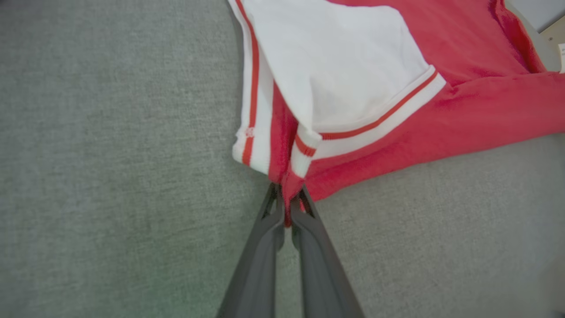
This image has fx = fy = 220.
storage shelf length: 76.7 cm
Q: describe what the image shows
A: A dark two-fingered gripper is pinching a red and white garment with striped trim over a grey-green surface.
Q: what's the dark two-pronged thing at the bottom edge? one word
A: gripper
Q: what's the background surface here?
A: plain grey-green fabric-like surface
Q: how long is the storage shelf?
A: 76.7 cm
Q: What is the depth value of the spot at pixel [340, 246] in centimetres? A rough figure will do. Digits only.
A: 11
